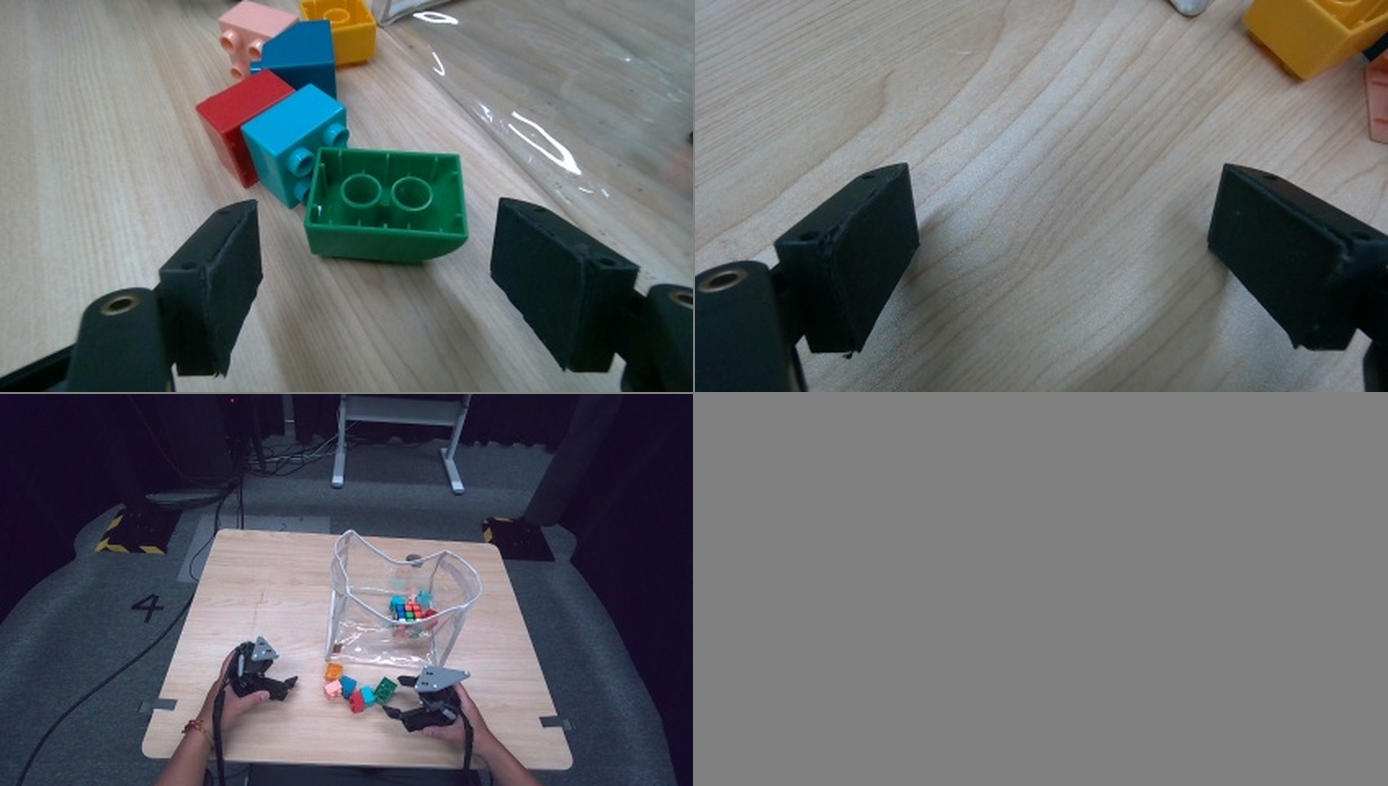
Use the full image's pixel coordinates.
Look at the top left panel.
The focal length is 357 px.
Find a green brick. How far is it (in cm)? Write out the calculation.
Position in the image: (384, 203)
Edges: (383, 259), (390, 150)
Apparent span = sqrt((390 - 383)^2 + (259 - 150)^2) = 109 px
Actual span ≈ 3.6 cm
Depth = focal length * actual span / apparent span = 357 * 3.6 / 109 = 11.8 cm
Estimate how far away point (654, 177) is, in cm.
14.1
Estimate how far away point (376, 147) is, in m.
0.153
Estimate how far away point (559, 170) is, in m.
0.144
